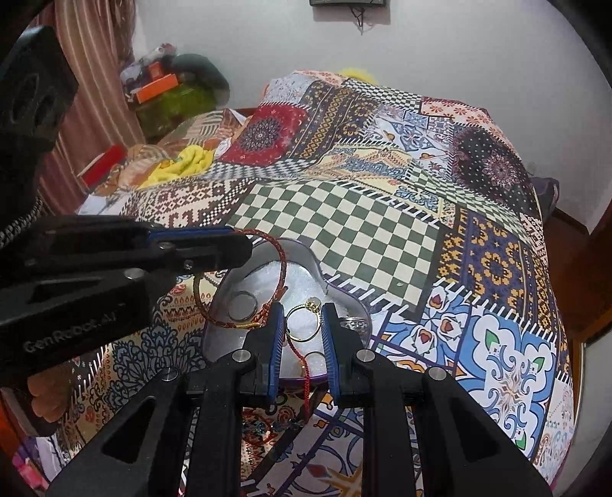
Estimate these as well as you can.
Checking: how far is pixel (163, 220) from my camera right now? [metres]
0.254 metres

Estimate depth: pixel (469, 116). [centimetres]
43.2 centimetres

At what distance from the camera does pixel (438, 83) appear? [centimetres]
84.6 centimetres

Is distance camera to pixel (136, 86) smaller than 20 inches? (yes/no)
no

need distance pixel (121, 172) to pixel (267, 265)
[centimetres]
92.0 centimetres

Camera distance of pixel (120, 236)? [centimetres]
9.8 centimetres

